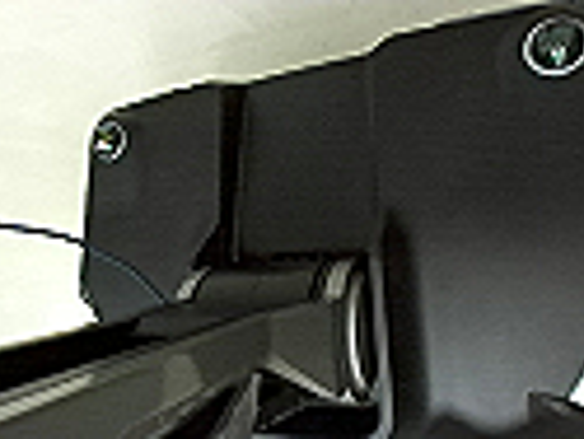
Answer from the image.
measured depth of the spot at pixel x=371, y=147: 460mm.
depth separation the spot at pixel x=474, y=254 to the spot at pixel x=100, y=72: 609mm.
estimated depth of the spot at pixel x=469, y=119: 390mm.
measured depth of the spot at pixel x=161, y=151: 563mm.
the spot at pixel x=460, y=212 distance from viewpoint: 384mm.
the spot at pixel x=553, y=221 camera range: 356mm.
